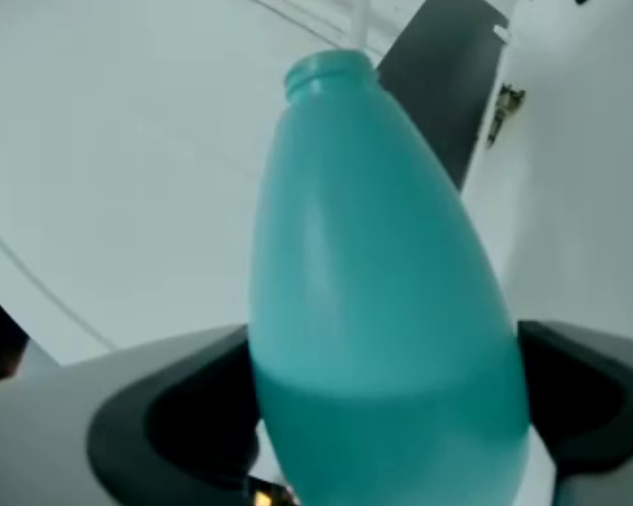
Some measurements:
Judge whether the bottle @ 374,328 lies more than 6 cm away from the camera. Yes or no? yes
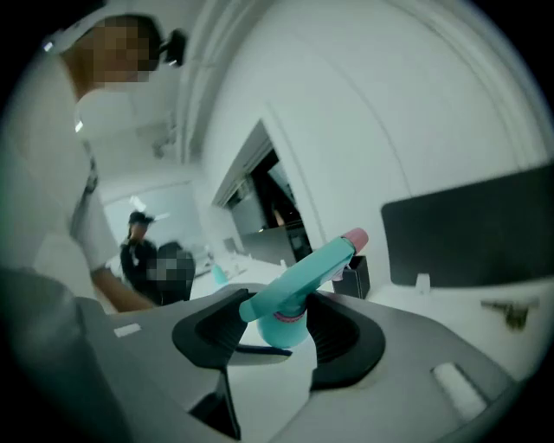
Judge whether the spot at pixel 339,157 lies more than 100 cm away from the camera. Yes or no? no
